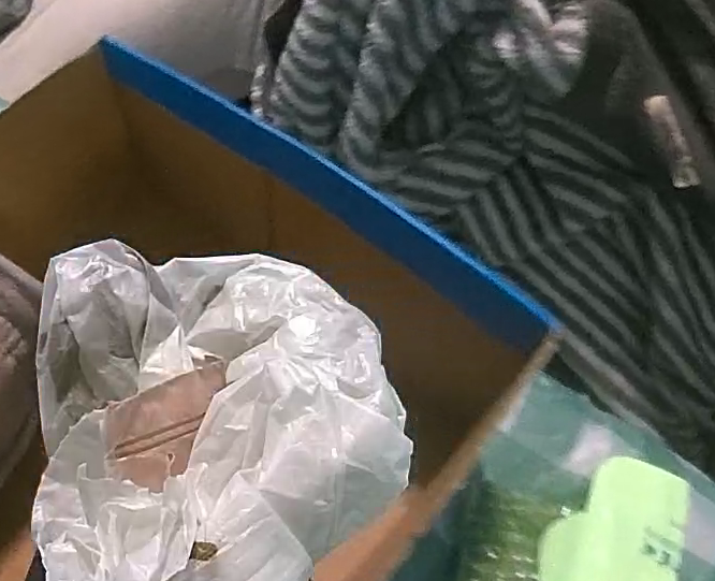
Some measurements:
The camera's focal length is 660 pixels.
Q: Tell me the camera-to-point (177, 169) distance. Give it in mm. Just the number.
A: 310
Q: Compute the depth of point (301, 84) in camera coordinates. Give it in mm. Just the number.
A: 452
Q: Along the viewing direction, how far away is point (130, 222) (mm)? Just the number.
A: 339
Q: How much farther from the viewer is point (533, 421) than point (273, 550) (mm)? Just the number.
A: 231
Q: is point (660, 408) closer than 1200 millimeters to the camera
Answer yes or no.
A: Yes.
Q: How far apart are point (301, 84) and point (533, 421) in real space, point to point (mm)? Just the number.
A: 275
